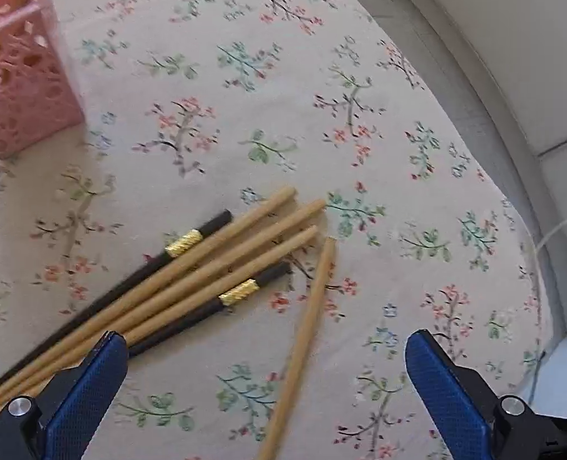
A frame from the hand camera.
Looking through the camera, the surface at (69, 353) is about 6.0 inches away.
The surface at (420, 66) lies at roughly 25.9 inches from the camera.
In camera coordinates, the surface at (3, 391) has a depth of 5.3 inches.
